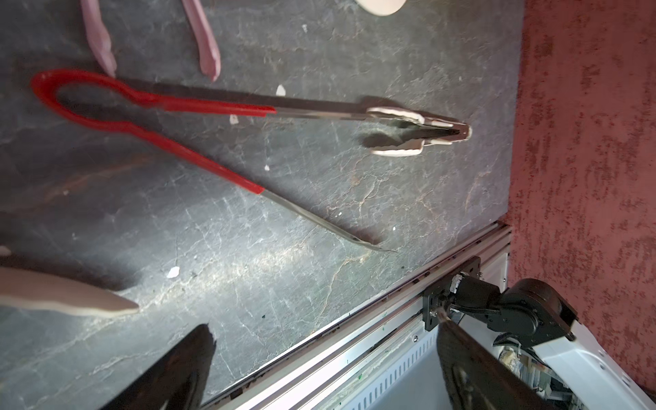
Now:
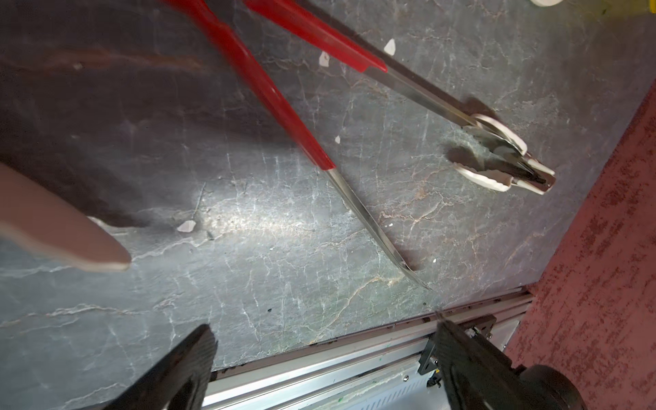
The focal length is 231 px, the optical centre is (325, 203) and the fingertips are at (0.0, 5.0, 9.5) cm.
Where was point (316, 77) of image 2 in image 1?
[232, 133]
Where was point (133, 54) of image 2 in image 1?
[99, 170]
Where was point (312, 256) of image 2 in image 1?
[282, 261]
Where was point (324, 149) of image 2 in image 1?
[257, 179]
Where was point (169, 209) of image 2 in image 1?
[156, 264]
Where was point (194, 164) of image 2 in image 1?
[164, 225]
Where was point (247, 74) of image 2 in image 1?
[177, 153]
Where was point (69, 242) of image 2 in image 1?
[92, 302]
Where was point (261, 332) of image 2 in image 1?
[264, 338]
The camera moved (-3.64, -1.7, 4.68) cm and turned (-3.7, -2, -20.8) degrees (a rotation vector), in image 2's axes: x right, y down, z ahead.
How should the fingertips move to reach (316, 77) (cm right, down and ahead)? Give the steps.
Same point in image 1: (232, 133)
Lens distortion: small, but non-square pixels can throw off triangulation
Estimated depth ≈ 13.2 cm
Right of the camera ≈ -0.5 cm
Down from the camera ≈ -6.7 cm
From the fingertips = (right, down, depth) - fingertips = (-0.5, -6.7, 13.2) - (0.0, 5.0, 9.5) = (-0.5, -11.7, 3.7) cm
Between the fingers? no
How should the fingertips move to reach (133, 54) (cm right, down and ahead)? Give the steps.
Same point in image 1: (99, 170)
Lens distortion: small, but non-square pixels can throw off triangulation
Estimated depth ≈ 9.4 cm
Right of the camera ≈ -7.9 cm
Down from the camera ≈ -5.7 cm
From the fingertips = (right, down, depth) - fingertips = (-7.9, -5.7, 9.4) - (0.0, 5.0, 9.5) = (-7.9, -10.7, -0.1) cm
Between the fingers? no
